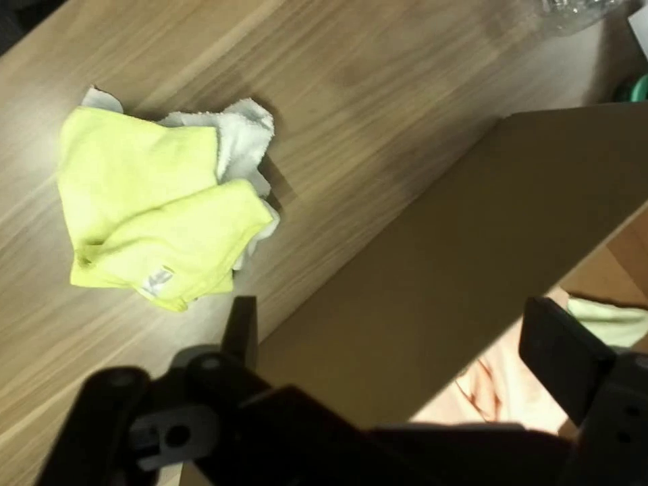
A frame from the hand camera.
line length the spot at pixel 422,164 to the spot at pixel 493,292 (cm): 24.1
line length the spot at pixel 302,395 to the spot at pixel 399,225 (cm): 42.5
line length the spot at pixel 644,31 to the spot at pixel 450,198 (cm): 25.2
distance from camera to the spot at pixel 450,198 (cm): 46.8
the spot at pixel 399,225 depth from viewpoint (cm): 51.1
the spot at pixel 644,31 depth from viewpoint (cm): 49.7
